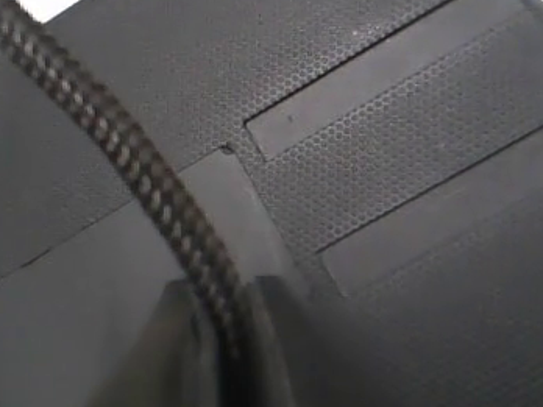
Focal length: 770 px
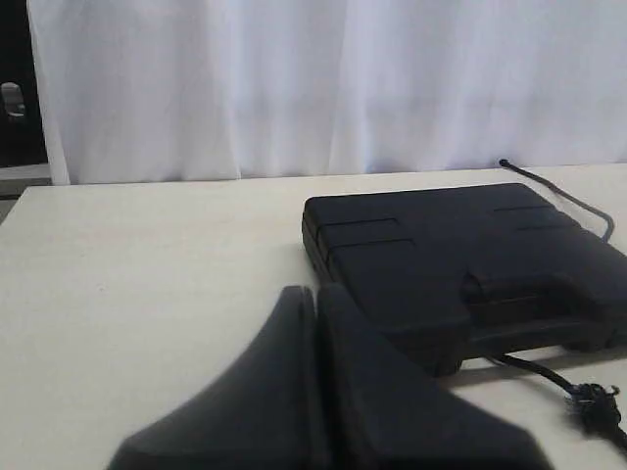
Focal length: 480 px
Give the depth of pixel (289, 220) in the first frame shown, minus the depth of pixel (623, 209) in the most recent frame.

-18.3 inches

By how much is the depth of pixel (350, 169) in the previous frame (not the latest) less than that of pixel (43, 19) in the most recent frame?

14.1 inches

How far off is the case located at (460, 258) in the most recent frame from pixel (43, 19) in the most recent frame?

20.3 inches

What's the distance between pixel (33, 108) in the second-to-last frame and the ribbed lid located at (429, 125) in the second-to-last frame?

4.2 inches

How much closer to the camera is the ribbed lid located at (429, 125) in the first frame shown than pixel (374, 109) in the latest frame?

19.4 inches

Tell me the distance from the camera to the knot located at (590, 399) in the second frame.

13.6 inches

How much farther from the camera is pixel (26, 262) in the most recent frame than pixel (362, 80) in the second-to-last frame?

11.8 inches

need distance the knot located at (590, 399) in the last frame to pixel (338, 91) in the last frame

17.9 inches

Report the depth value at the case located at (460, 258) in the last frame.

16.4 inches

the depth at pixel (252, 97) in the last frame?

24.9 inches

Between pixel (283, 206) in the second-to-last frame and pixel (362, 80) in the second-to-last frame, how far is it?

1.4 inches

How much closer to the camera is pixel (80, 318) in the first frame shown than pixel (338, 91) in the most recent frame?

17.9 inches

